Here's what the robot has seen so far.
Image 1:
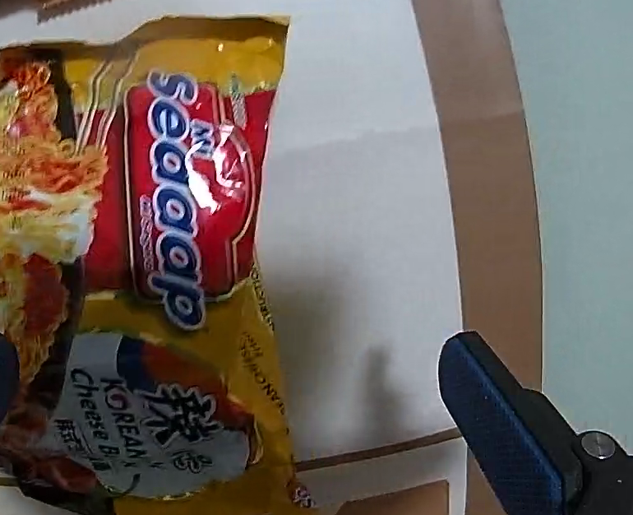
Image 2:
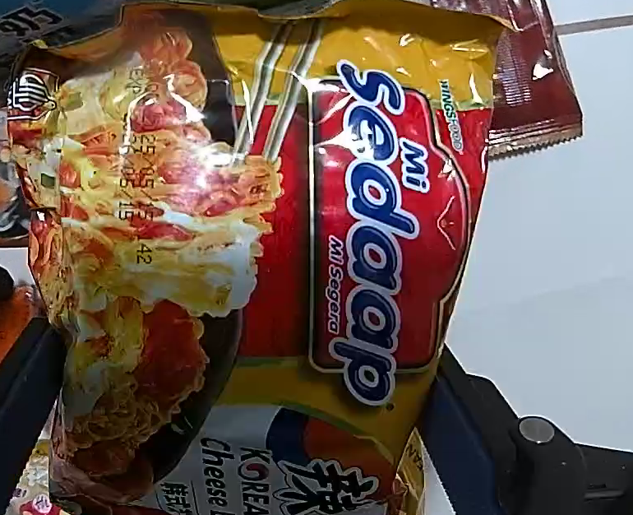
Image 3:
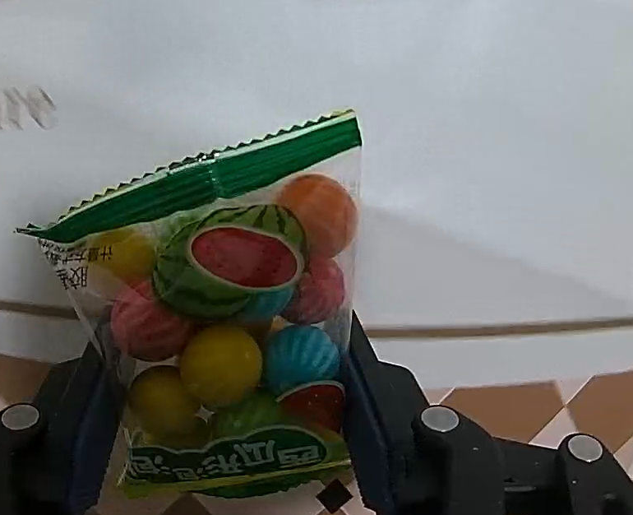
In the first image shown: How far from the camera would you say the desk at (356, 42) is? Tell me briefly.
Somewhere near 5.9in.
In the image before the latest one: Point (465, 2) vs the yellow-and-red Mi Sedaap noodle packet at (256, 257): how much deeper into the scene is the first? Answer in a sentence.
Depth difference is 4.1in.
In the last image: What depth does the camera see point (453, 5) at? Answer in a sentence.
That's 5.6in.
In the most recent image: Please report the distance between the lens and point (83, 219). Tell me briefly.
Roughly 3.3in.
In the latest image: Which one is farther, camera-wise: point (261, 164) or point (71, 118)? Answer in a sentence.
The farther one is point (71, 118).
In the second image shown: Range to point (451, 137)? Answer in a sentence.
The depth is 3.7in.
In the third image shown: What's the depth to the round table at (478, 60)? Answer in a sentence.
The camera is 5.8in from the round table at (478, 60).
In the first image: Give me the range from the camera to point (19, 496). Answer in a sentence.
The depth is 6.7in.
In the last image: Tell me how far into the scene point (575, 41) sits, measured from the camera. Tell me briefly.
Approximately 5.7in.
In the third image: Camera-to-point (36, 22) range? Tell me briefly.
5.5in, roughly.
